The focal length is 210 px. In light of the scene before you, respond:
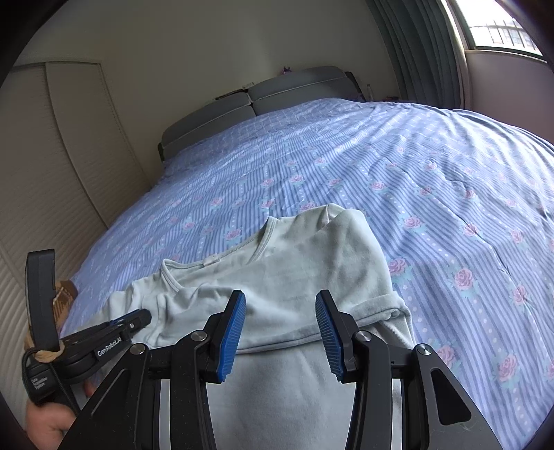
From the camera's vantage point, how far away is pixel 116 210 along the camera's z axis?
57.29 inches

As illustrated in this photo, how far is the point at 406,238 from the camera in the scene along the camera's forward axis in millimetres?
180

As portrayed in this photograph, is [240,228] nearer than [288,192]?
Yes

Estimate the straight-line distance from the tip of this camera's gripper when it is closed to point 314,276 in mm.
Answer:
59

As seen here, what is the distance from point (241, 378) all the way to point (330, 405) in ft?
0.226

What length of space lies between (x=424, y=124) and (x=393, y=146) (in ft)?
0.782

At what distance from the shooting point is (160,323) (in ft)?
0.647

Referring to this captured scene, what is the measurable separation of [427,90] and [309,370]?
84.90 inches

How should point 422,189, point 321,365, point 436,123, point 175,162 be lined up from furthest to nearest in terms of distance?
point 175,162 > point 436,123 > point 422,189 > point 321,365

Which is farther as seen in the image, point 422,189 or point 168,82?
point 168,82

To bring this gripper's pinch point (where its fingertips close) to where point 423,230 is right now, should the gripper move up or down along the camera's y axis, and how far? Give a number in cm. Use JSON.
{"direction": "up", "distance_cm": 4.5}

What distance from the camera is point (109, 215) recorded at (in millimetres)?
1353

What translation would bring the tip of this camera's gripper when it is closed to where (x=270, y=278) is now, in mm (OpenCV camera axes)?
(-10, 1, 68)

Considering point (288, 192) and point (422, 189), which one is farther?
point (288, 192)

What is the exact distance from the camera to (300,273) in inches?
7.47

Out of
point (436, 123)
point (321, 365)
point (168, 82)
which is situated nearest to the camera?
point (321, 365)

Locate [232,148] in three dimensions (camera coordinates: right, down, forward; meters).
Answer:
(-0.244, -0.455, 0.997)

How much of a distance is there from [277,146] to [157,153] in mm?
1926

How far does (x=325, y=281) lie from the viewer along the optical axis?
0.565ft

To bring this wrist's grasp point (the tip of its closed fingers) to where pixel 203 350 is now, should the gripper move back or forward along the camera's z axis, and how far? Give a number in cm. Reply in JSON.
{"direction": "back", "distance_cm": 6.0}

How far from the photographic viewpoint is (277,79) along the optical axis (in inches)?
57.87

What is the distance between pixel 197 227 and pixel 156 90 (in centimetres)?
219.3

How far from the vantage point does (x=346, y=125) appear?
23.15 inches

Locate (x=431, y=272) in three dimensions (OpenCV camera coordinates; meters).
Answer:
(0.125, 0.028, 0.142)

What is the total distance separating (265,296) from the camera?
0.185 metres

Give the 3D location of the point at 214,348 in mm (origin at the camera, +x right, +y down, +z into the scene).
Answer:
(-24, 41, 69)

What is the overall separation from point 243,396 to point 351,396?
0.249 feet
